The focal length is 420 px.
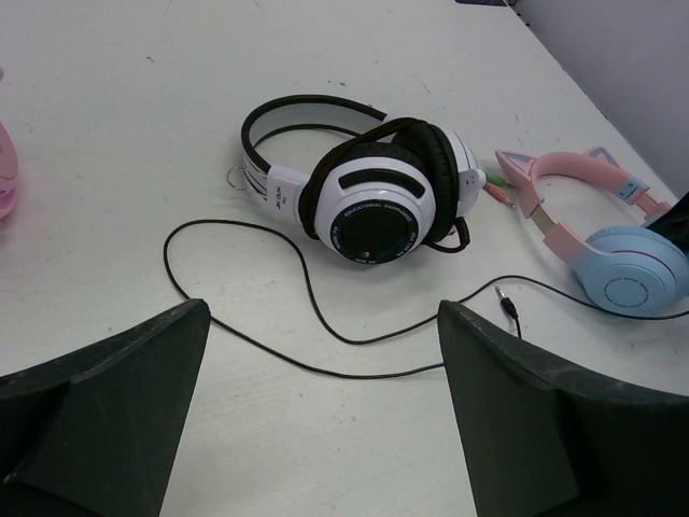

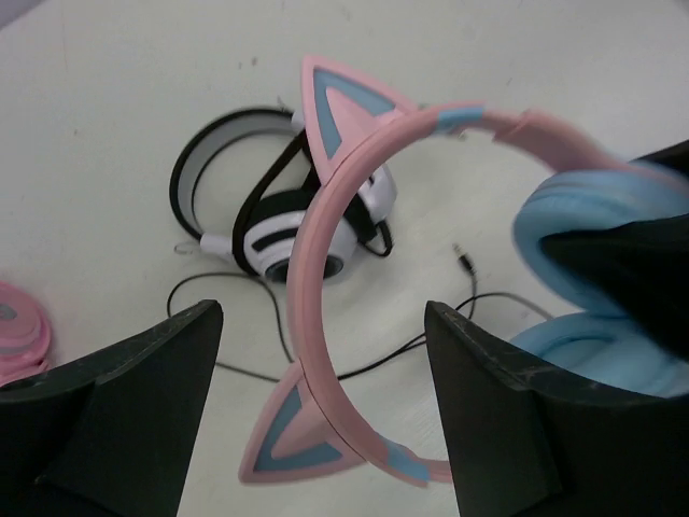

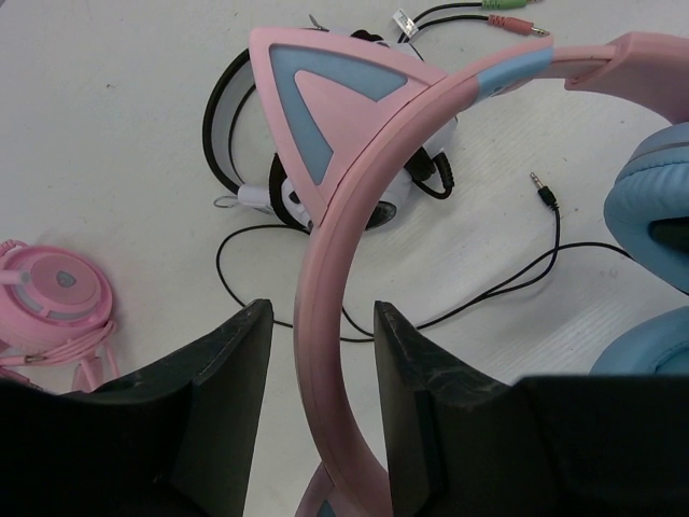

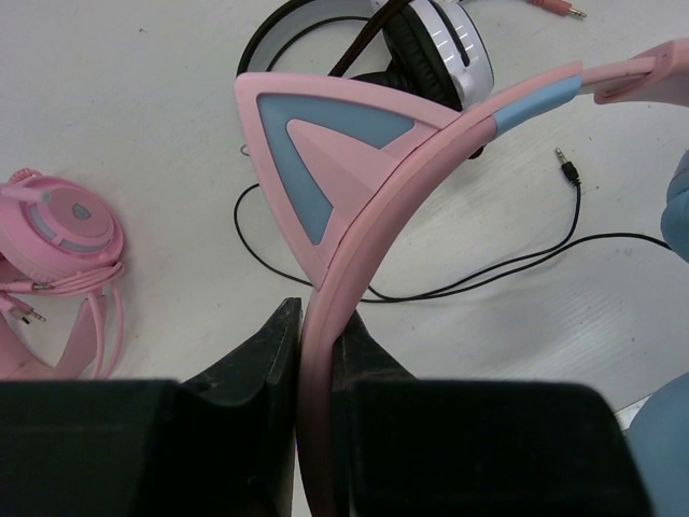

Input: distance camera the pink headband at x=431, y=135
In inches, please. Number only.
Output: 3.9
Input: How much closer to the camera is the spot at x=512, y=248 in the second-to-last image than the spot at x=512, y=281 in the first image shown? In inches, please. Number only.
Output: 2.6
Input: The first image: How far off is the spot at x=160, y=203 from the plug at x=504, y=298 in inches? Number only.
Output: 12.2
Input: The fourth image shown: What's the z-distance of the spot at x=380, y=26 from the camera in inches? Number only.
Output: 11.5
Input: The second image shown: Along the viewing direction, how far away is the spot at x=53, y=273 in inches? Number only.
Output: 16.9
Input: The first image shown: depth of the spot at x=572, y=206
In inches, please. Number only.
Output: 18.9
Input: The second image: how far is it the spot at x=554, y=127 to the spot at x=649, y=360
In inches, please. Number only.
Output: 4.4
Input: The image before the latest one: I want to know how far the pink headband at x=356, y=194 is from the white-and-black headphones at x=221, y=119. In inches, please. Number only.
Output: 12.1
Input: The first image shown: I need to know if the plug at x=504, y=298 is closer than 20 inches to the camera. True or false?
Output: True.
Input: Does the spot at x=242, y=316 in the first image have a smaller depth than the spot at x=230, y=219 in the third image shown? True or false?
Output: True.
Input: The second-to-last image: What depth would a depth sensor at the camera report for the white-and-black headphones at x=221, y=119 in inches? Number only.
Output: 14.7
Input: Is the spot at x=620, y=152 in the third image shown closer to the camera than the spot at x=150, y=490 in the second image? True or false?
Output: False.
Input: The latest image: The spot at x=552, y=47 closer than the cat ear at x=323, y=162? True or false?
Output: False.
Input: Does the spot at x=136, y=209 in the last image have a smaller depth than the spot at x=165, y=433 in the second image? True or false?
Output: False.
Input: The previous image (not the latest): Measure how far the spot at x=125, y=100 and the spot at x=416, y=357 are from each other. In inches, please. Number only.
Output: 17.5
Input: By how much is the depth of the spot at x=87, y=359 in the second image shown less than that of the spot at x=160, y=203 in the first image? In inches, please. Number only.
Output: 10.1
